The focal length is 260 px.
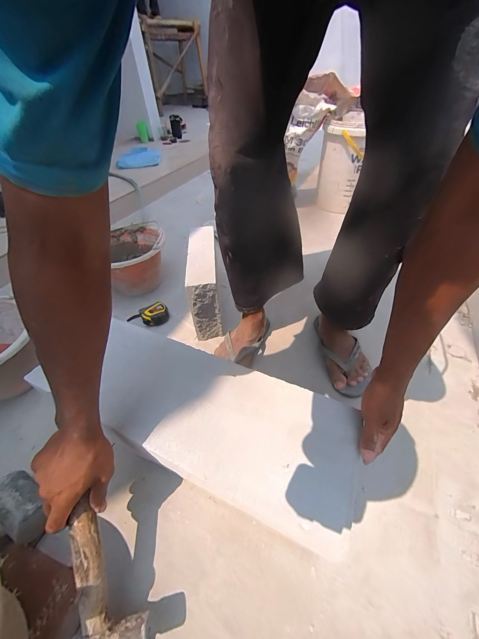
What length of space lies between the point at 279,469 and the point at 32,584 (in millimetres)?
393

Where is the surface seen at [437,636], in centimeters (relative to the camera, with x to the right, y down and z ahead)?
(26.8, 43.0, 34.8)

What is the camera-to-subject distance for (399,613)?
365mm

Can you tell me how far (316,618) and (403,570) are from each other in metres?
0.150

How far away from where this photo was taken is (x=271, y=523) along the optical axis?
334mm

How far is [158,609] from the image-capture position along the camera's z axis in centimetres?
36.8

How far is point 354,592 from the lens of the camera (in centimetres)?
38.5

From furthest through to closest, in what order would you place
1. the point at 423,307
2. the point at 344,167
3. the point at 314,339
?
1. the point at 344,167
2. the point at 314,339
3. the point at 423,307

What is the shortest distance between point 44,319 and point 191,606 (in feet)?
1.468

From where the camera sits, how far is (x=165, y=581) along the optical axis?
388 millimetres

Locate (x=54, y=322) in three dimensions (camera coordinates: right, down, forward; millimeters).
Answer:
(-186, 3, 258)

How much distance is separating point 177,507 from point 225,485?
164 mm

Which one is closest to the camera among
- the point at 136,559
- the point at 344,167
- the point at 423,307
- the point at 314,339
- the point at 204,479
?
the point at 423,307

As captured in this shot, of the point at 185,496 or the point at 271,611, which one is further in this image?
the point at 185,496

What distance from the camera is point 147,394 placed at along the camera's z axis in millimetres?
465

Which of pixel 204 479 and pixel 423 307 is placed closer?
pixel 423 307

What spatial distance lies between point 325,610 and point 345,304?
1.689 ft

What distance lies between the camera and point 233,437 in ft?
1.321

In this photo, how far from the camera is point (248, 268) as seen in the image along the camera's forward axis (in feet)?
1.842

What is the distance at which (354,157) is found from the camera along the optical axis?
106.7 centimetres

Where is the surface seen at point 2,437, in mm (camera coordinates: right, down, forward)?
(-505, 252, 547)

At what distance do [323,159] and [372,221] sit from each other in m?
0.898

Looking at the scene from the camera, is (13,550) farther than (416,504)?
No
